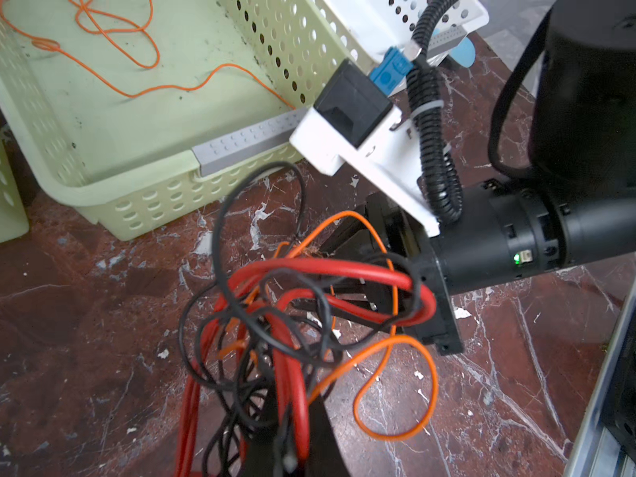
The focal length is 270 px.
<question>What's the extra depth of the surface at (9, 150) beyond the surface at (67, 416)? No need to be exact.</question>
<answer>3 centimetres</answer>
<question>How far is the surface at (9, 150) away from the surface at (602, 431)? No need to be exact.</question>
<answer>57 centimetres</answer>
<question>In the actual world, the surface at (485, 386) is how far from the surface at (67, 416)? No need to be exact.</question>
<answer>32 centimetres</answer>
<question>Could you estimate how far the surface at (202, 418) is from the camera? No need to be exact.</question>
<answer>17 centimetres</answer>
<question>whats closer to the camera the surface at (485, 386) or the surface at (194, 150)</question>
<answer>the surface at (194, 150)</answer>
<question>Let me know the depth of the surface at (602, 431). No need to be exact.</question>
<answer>29 centimetres</answer>
